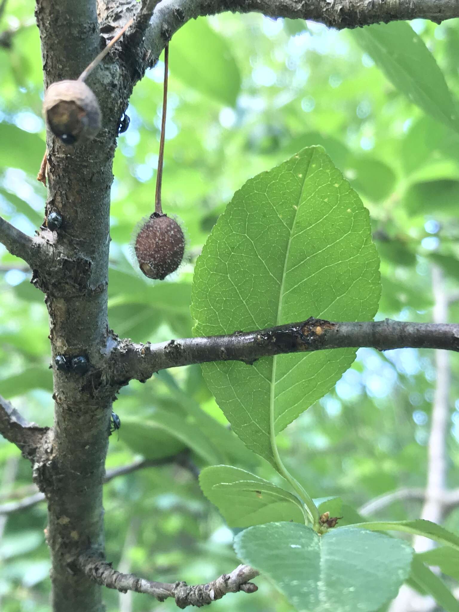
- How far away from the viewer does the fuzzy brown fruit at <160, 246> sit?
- 17.9 cm
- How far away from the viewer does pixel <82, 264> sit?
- 15.6 cm
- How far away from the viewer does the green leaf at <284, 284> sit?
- 16.0 cm
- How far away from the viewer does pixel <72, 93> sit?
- 13.0 cm
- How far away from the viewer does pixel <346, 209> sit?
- 15.5 cm
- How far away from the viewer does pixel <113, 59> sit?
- 14.9 cm
